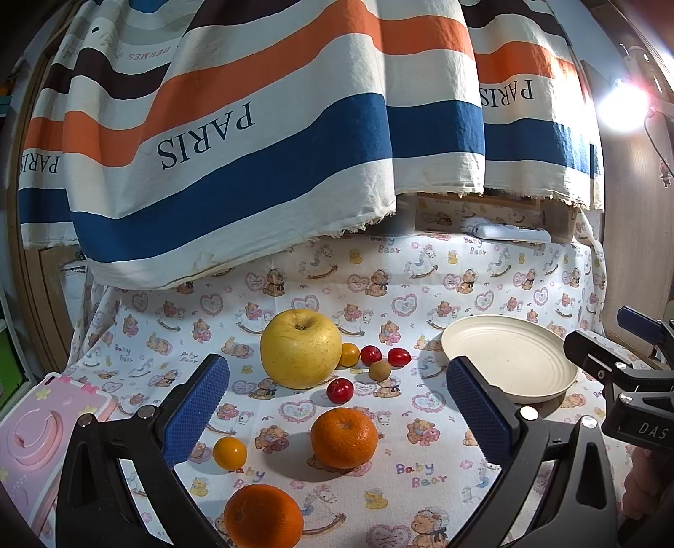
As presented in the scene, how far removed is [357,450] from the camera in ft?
0.489

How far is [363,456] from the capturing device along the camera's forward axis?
0.490 feet

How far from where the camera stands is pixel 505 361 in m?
0.264

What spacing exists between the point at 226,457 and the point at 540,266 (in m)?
0.485

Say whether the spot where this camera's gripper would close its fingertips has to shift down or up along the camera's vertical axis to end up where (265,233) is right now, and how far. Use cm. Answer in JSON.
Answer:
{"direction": "up", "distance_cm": 8.2}

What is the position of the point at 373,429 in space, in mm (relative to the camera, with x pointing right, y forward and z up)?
(28, 167, -109)

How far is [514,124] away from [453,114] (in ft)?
0.514

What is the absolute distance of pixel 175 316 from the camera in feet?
1.052

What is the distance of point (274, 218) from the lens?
0.245 meters

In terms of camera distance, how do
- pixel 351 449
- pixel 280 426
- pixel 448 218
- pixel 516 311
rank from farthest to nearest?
pixel 448 218 > pixel 516 311 > pixel 280 426 > pixel 351 449

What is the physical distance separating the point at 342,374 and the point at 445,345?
129mm

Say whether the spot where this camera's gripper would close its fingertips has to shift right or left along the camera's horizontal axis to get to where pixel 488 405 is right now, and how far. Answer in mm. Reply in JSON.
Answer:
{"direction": "right", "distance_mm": 50}

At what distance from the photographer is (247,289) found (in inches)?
12.83

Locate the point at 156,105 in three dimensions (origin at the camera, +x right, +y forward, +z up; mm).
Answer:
(-209, 194, 205)

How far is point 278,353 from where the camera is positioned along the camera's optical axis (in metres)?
0.235

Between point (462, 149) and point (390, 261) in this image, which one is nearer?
point (462, 149)

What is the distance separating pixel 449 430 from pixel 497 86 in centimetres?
48.6

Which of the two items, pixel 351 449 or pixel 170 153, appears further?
pixel 170 153

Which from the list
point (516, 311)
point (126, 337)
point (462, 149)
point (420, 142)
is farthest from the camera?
point (516, 311)

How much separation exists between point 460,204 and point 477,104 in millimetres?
231

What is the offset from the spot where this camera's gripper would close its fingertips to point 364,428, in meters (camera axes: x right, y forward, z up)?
(0.021, 0.033, -0.070)

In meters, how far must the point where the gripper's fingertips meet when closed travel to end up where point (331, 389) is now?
0.127

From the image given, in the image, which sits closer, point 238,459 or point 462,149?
point 238,459

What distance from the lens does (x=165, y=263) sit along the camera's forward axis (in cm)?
24.5

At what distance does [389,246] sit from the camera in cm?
31.5

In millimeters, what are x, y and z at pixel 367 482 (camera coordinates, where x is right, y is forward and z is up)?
(24, 148, -148)

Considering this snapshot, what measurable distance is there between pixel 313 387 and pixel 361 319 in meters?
0.116
